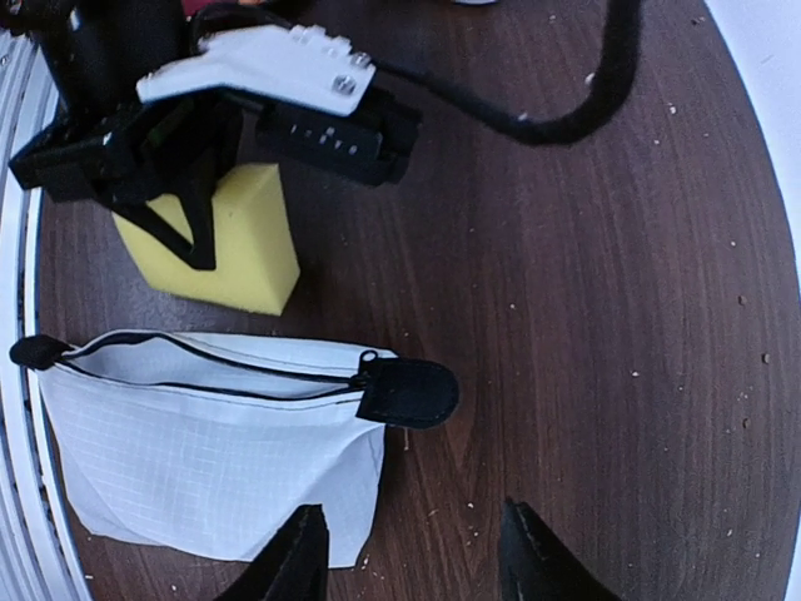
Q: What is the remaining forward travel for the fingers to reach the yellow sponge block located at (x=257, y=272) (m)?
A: 0.111
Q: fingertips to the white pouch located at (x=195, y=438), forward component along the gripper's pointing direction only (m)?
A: 0.069
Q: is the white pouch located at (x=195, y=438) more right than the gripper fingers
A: nope
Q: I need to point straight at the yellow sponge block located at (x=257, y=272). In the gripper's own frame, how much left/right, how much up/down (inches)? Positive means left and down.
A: +2.8, -0.9
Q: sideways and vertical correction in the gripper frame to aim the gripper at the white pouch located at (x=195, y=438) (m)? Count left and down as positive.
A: +0.099, +0.041
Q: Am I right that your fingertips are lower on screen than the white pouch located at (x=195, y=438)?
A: yep
